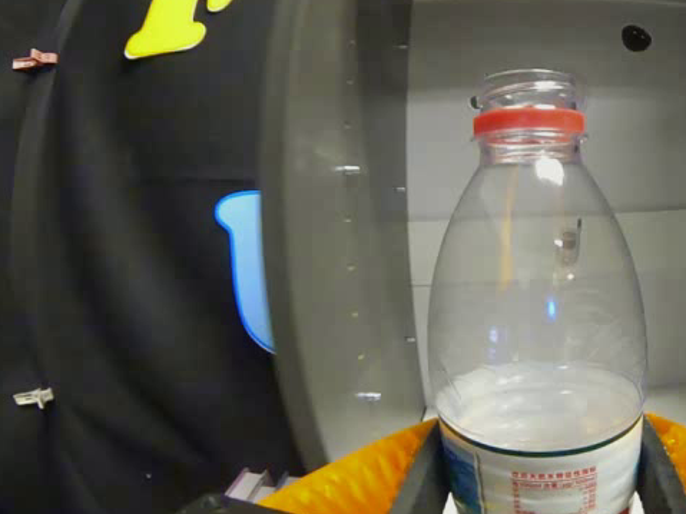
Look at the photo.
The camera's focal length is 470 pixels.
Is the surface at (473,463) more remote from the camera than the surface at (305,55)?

No.

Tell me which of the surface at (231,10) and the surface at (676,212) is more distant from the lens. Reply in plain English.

The surface at (231,10) is further away.

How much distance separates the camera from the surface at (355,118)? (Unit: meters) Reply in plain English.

The depth is 0.297 m.

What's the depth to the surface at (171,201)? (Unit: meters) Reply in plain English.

Approximately 0.740 m.

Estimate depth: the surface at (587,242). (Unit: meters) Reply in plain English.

Somewhere near 0.095 m.

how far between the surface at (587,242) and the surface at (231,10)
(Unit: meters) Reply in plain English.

That's roughly 0.843 m.

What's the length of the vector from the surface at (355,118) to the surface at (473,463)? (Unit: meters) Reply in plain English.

I get 0.255 m.

